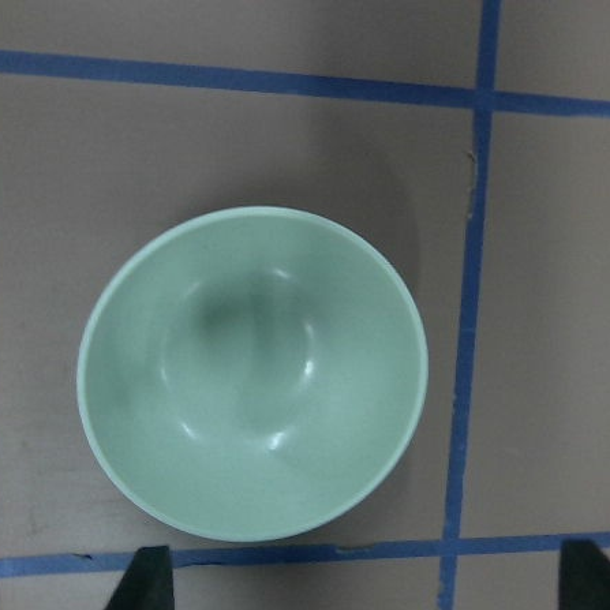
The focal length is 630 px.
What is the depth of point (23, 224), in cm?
29.1
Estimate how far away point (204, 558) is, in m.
0.33
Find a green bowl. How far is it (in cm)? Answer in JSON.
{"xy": [251, 358], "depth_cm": 30.4}
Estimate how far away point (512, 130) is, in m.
0.32
